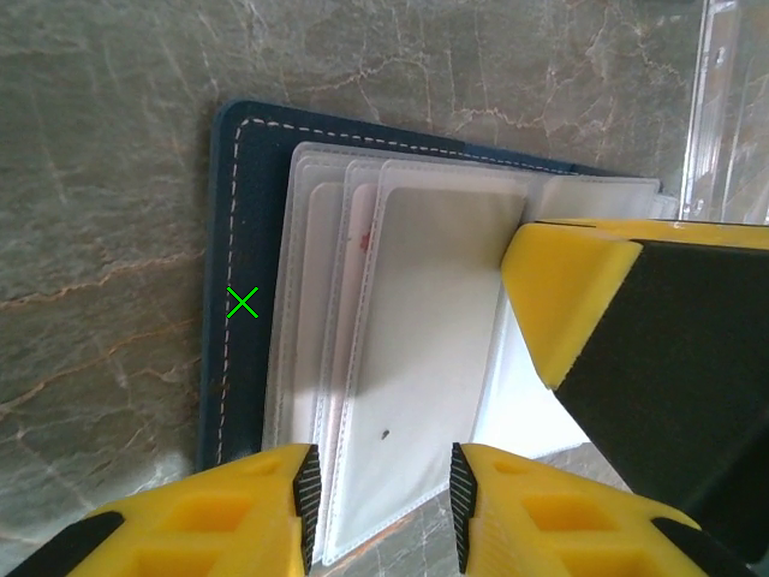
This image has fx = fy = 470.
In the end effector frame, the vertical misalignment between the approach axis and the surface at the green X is 31 millimeters up.
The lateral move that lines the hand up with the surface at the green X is 27 millimeters left.
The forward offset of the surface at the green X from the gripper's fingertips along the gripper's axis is 9 millimeters.
